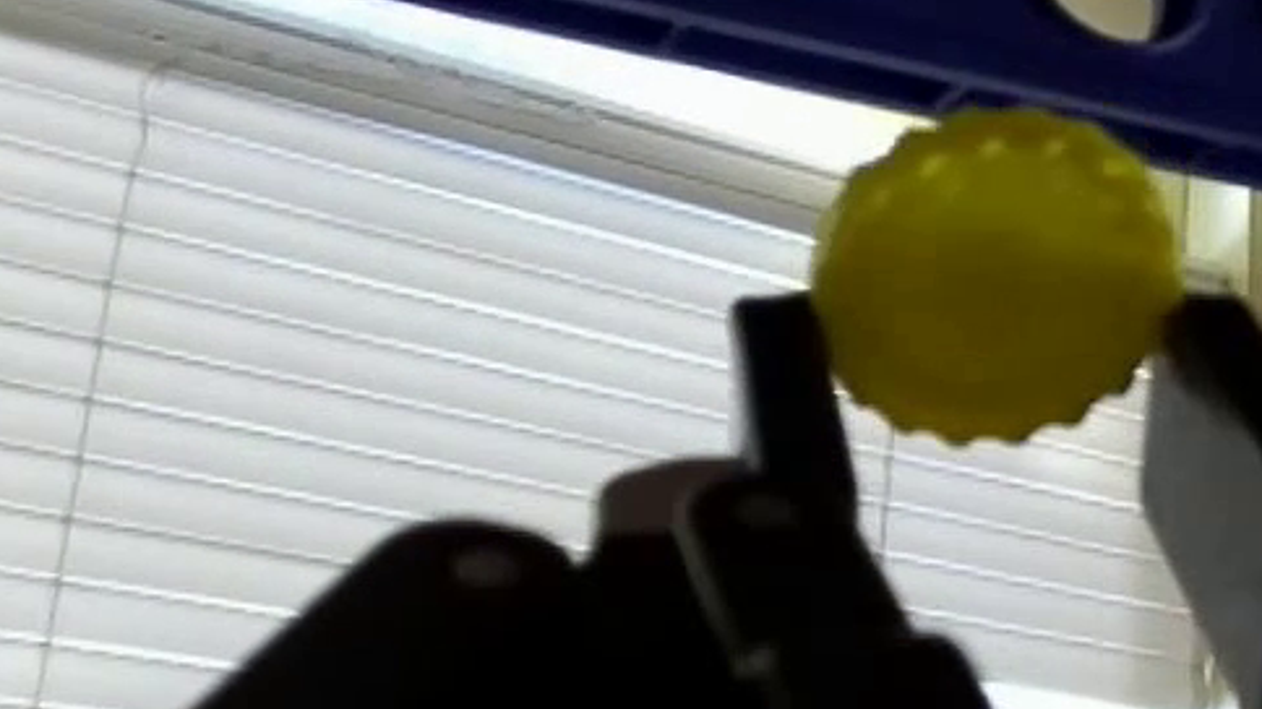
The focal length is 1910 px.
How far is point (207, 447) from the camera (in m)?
0.695
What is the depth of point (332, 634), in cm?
11.3
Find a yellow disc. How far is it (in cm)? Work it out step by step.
Location: (997, 238)
Edge pixels: (826, 331), (1169, 216)
Apparent size = √((1169 − 826)² + (331 − 216)²) = 362 px
Physical size ≈ 3.0 cm
Distance = focal length × physical size / apparent size = 1910 × 3.0 / 362 = 15.8 cm
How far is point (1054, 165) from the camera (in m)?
0.158
